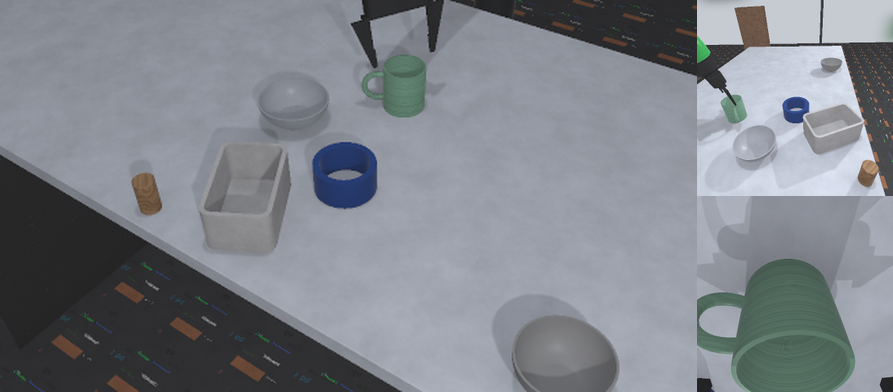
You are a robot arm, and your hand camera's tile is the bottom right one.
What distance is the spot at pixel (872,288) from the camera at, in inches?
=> 7.0
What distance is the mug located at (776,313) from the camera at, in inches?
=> 4.0
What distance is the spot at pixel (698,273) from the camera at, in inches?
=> 6.2
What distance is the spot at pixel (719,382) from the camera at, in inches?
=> 9.6
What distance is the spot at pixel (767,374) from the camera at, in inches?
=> 5.6
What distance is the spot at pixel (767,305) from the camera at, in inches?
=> 4.4
